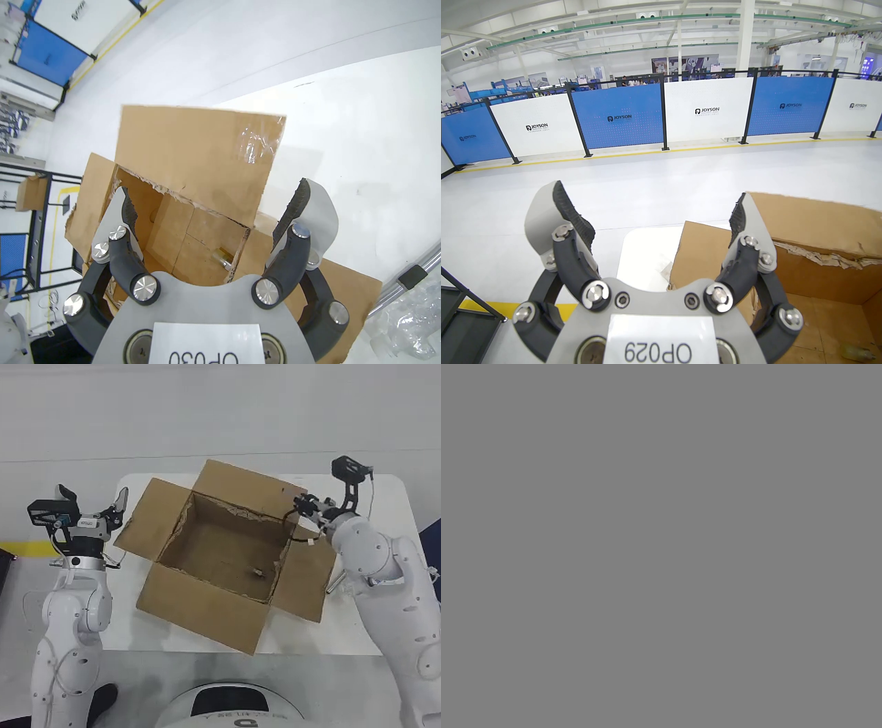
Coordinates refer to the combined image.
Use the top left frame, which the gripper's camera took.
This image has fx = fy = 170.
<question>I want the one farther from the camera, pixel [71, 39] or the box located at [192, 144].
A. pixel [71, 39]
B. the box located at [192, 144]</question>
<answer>A</answer>
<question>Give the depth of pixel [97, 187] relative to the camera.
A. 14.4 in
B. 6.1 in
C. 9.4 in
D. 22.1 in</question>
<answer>A</answer>
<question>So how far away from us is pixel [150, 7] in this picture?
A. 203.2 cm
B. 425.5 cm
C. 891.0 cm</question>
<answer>A</answer>
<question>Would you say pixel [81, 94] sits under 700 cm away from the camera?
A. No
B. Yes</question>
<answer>B</answer>
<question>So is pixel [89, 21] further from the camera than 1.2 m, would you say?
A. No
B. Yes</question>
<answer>B</answer>
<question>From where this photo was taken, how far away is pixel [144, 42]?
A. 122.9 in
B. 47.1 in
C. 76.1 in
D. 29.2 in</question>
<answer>C</answer>
